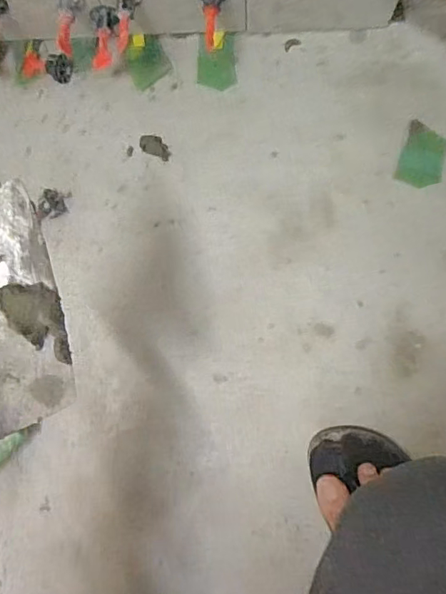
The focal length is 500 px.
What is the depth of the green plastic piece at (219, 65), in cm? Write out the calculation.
Edges: (226, 33), (226, 89)
Physical size ≈ 6.3 cm
Size in the image = 89 − 33 = 56 px
Depth = focal length × physical size ÷ size in the image = 500 × 6.3 ÷ 56 = 56.2 cm
